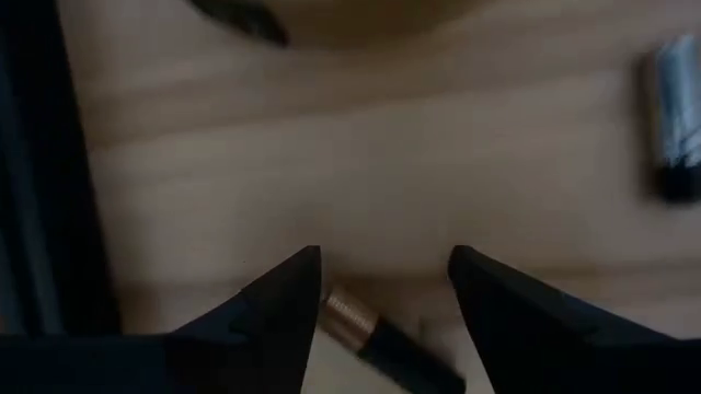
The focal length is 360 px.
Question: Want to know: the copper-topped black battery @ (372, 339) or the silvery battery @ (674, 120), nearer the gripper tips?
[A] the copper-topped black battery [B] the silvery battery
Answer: A

